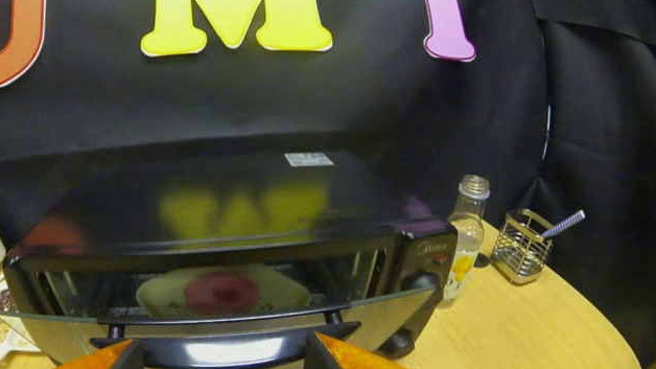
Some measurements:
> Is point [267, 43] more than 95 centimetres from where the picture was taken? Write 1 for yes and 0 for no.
0
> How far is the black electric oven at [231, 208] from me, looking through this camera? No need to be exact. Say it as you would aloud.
Twenty-three centimetres.
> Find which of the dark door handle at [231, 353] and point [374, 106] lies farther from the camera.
Point [374, 106].
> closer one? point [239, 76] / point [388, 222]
Point [388, 222].
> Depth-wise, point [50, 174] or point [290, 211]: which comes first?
Point [290, 211].
